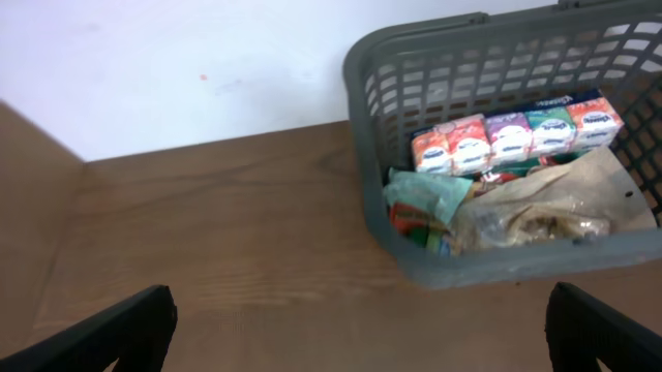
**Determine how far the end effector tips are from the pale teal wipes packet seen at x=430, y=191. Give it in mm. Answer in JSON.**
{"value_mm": 431}

